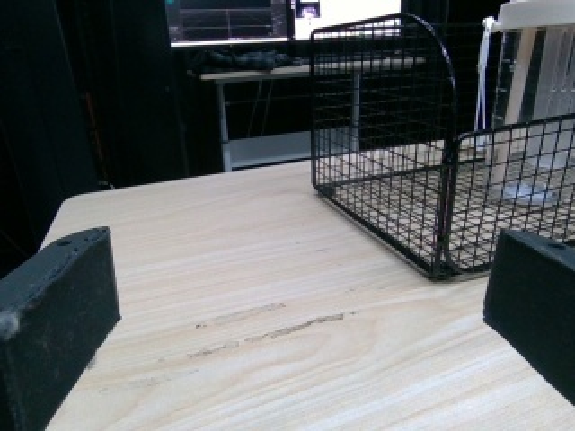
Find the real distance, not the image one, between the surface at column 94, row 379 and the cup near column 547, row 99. 38.9 centimeters
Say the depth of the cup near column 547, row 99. 33.3 centimeters
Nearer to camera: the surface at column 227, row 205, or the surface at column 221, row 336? the surface at column 221, row 336
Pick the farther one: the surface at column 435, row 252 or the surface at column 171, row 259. the surface at column 171, row 259
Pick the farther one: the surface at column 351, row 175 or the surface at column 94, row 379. the surface at column 351, row 175
